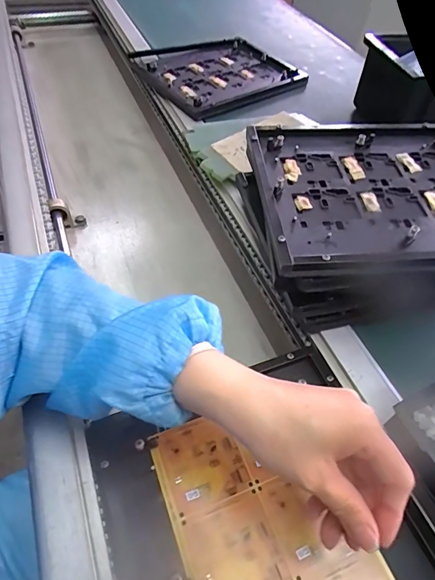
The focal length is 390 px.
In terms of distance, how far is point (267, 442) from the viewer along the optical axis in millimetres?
232

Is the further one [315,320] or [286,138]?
[286,138]

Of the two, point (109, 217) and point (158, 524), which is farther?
point (109, 217)

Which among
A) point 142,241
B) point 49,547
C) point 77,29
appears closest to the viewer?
point 49,547

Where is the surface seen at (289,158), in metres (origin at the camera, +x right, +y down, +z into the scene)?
(0.085, -0.156, 0.458)

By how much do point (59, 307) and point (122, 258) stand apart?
379 mm

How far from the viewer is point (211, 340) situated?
0.935 ft

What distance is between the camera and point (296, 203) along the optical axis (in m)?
0.41

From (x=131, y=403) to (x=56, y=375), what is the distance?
0.06 meters

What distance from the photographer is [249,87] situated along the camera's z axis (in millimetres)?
751

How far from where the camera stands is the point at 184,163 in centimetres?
68.3

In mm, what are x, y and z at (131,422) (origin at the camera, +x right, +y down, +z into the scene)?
(-76, 118, 345)

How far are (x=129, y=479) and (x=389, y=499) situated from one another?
0.664 feet

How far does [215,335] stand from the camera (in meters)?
0.30

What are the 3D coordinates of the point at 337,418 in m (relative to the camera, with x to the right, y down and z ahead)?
(0.072, 0.077, 0.232)

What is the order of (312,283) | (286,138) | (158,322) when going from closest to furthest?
(158,322) → (312,283) → (286,138)

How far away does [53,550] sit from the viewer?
278 millimetres

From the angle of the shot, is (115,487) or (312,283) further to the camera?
(312,283)

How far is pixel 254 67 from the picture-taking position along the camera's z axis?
32.04 inches

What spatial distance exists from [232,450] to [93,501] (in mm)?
120

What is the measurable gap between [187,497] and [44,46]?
48.99 inches

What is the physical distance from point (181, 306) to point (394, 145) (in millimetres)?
377

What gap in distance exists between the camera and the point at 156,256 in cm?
66.2
